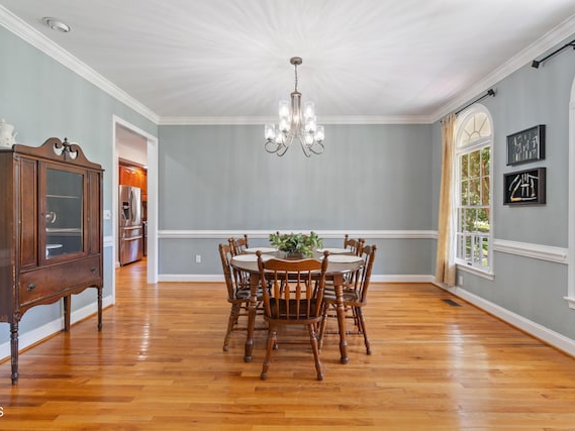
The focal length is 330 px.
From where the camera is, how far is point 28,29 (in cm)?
284

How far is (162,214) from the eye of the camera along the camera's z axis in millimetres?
5478

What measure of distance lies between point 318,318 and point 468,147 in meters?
3.38

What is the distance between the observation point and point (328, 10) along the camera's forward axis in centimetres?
252

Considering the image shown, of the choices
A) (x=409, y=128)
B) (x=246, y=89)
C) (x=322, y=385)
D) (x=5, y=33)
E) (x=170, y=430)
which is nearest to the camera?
(x=170, y=430)

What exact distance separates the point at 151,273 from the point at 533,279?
204 inches

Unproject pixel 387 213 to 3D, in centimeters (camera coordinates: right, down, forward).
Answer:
(165, -3, 537)

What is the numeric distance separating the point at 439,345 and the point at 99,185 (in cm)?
352

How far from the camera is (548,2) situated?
2407mm

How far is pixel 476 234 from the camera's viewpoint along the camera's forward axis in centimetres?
420

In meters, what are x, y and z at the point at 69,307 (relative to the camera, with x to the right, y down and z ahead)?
(-2.14, 0.90, 3.26)

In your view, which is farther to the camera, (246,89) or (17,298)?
(246,89)

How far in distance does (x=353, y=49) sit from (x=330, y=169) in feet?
7.90

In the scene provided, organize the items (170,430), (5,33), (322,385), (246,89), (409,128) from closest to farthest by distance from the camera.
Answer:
(170,430)
(322,385)
(5,33)
(246,89)
(409,128)

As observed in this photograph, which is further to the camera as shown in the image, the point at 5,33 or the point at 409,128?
the point at 409,128

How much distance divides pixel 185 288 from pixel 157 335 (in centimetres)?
191

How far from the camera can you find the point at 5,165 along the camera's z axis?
7.38ft

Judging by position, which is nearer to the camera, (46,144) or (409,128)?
(46,144)

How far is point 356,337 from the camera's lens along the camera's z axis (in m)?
3.09

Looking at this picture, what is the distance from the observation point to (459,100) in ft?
14.6

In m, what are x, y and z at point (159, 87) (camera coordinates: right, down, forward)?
(-1.60, -1.60, 4.12)

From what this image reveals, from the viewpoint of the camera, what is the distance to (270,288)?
3270 millimetres

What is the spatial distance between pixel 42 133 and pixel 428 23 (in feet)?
11.7
